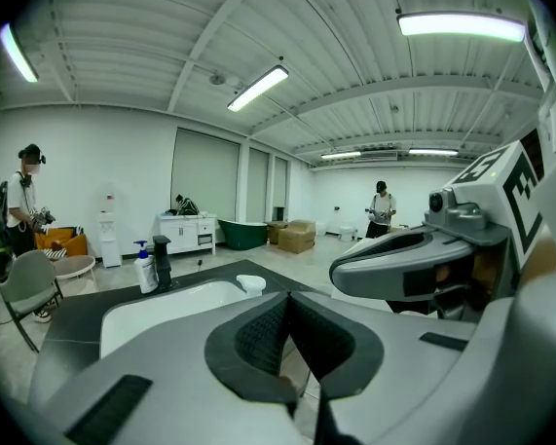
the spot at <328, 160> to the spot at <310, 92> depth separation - 3.1 m
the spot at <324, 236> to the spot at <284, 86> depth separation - 3.4 m
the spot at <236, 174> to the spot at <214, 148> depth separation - 0.5 m
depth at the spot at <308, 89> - 2.0 m
